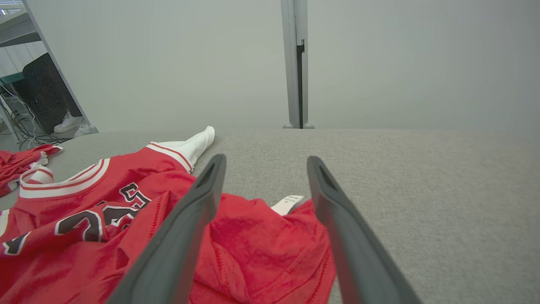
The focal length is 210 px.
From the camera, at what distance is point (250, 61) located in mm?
626

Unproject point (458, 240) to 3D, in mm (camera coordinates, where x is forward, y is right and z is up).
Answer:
(175, 169, -81)

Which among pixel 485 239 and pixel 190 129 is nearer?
pixel 485 239

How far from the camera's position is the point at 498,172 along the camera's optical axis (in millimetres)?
242

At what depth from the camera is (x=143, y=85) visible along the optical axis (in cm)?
76.7

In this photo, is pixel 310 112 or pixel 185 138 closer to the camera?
pixel 185 138

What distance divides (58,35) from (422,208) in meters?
1.21

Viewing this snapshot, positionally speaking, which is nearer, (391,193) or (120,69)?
(391,193)

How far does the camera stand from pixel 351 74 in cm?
57.7

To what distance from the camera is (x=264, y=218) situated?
0.18 meters

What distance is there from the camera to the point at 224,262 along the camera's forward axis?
0.503 feet

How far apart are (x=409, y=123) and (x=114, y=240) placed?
0.72 metres

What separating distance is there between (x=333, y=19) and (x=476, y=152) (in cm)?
43.2

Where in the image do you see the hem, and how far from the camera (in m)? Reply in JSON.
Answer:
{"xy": [261, 236], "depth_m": 0.172}

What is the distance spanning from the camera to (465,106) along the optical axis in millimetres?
542

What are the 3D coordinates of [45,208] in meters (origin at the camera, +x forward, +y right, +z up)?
(0.229, -0.262, -0.069)

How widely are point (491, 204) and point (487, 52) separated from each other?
1.630ft

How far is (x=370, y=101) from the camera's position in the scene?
23.70 inches
